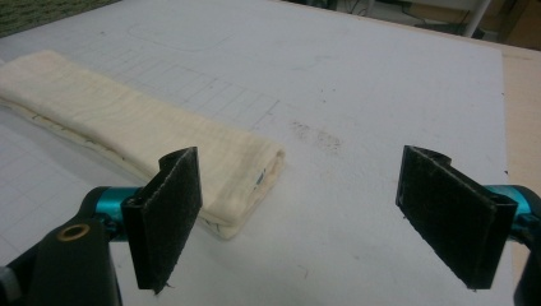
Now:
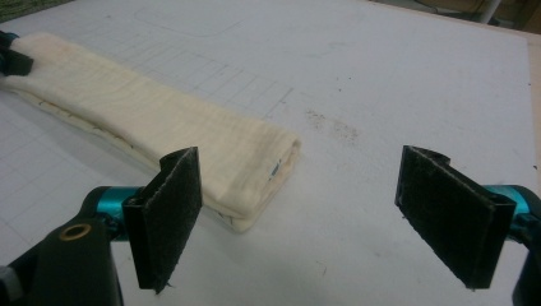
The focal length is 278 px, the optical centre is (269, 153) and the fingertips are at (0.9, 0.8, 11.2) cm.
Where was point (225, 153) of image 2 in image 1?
[213, 164]
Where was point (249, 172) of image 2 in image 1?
[235, 182]
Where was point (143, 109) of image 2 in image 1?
[134, 122]
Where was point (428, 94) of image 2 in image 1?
[407, 105]
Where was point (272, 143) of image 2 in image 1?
[257, 153]
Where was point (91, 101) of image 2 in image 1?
[84, 115]
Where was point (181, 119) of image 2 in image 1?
[171, 131]
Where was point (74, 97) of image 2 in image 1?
[68, 111]
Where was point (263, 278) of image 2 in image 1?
[248, 282]
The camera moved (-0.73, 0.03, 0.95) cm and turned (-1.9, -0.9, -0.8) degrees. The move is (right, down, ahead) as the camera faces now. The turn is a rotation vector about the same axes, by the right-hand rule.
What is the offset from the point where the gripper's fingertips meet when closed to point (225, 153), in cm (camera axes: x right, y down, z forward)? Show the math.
Same point in image 1: (213, 164)
Lens distortion: small
With the camera's turn undone = (213, 164) rotated by (1.9, 0.9, 0.8) degrees = (217, 154)
Disparity in x = 217 - 225 = -8 px, too small to triangulate
Depth by eye ≈ 19.0 cm
Right of the camera = (x - centre x) * depth / focal length = (225 - 269) * 19.0 / 278 = -3.0 cm
Down from the camera = (y - centre y) * depth / focal length = (153 - 153) * 19.0 / 278 = 0.0 cm
Offset = (right, down, depth) - fingertips = (-3.0, 0.0, 19.0) - (0.9, 0.8, 11.2) = (-3.9, -0.8, 7.8) cm
Between the fingers? no
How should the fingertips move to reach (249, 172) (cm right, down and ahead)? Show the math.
Same point in image 1: (235, 182)
Lens distortion: small
With the camera's turn undone = (235, 182) rotated by (1.9, 0.9, 0.8) degrees = (239, 172)
Disparity in x = 239 - 249 = -10 px
Pixels from centre = 239 - 269 = -30 px
Depth = (focal length * move right - pixels from centre * move ahead) / disparity = (278 * (-0.73) - (-30) * 0.95) / (-10) = (-202.94 - (-28.5)) / (-10) = -174.44 / (-10) = 17.4 cm
Right of the camera = (x - centre x) * depth / focal length = (249 - 269) * 17.4 / 278 = -1.3 cm
Down from the camera = (y - centre y) * depth / focal length = (172 - 153) * 17.4 / 278 = 1.2 cm
Offset = (right, down, depth) - fingertips = (-1.3, 1.2, 17.4) - (0.9, 0.8, 11.2) = (-2.2, 0.4, 6.2) cm
Between the fingers? no
